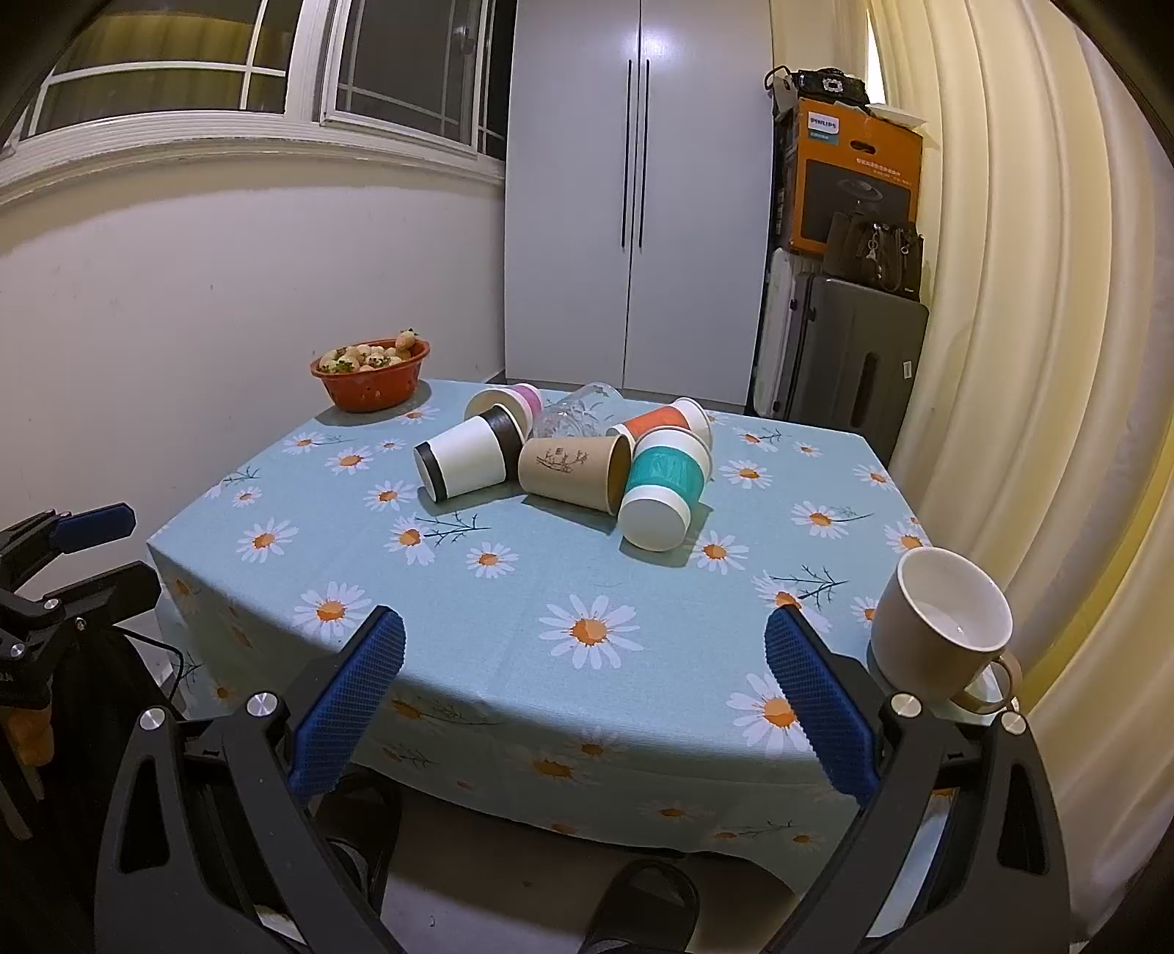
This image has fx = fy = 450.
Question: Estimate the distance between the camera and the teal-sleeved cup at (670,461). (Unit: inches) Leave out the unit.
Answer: 14.1

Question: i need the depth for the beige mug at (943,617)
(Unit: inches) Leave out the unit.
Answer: 9.8

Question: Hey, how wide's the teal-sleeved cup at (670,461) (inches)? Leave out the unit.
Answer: 2.3

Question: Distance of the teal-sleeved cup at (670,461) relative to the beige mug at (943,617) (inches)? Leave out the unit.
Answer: 10.2

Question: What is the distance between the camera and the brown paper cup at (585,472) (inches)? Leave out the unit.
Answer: 14.5

